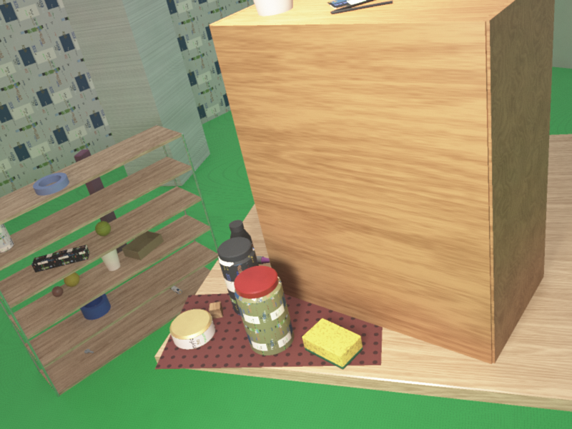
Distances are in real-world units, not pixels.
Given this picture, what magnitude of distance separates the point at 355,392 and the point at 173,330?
93.3cm

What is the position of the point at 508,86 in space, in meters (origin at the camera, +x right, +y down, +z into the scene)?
(0.291, -0.168, 0.766)

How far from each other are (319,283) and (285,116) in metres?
0.349

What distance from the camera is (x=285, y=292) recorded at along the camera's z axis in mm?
1215

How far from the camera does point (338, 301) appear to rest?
44.16 inches

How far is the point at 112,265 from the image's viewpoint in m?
2.223

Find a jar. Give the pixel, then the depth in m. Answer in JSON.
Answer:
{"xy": [264, 310], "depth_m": 1.014}

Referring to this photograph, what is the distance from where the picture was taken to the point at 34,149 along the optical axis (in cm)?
350.0

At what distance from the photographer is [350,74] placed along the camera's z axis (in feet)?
2.726

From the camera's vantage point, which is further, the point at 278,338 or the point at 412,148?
the point at 278,338

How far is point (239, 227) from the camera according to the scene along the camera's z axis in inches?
48.46

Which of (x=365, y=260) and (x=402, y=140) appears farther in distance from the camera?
(x=365, y=260)

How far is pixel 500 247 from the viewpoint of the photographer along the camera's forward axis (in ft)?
2.845

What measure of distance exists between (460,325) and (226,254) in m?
0.441

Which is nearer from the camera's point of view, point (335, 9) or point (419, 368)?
point (335, 9)

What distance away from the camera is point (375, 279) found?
1.024 metres

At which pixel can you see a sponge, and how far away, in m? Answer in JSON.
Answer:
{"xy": [332, 343], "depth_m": 1.022}

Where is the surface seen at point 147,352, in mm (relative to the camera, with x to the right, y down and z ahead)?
(-529, 529, 2237)

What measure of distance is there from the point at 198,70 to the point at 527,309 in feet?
11.238
